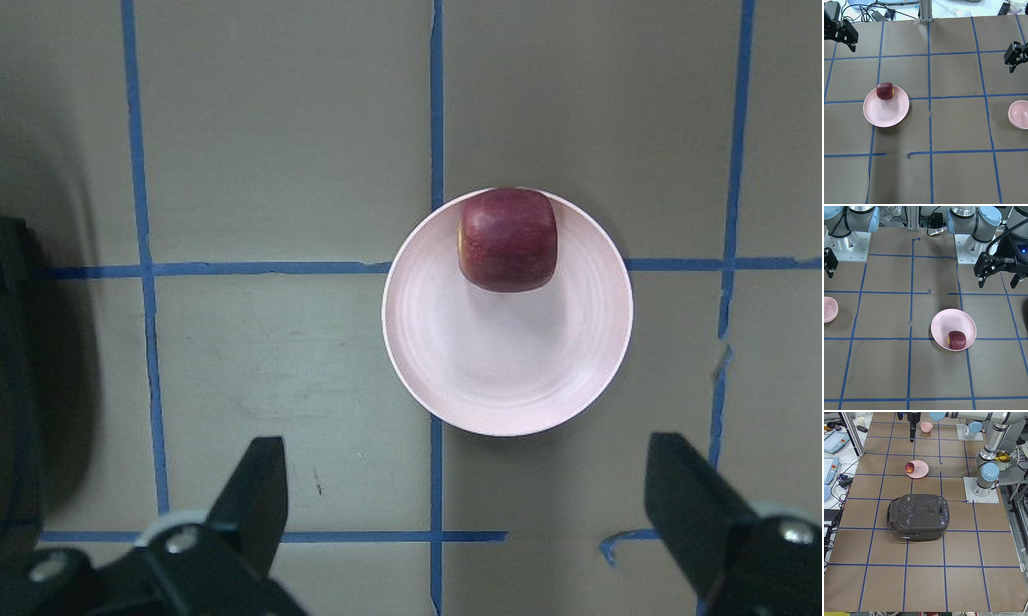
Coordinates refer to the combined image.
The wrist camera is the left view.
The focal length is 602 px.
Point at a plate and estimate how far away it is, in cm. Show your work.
Pixel: (507, 353)
Endpoints: (381, 307), (631, 321)
Span in pixels = sqrt((631 - 381)^2 + (321 - 307)^2) = 250 px
Real span: about 19.8 cm
Distance from the camera = focal length * real span / span in pixels = 602 * 19.8 / 250 = 47.7 cm
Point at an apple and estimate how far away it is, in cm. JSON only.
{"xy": [510, 239], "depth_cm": 41.2}
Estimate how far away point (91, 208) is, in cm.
48.8
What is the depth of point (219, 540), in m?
0.103
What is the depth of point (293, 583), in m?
0.537
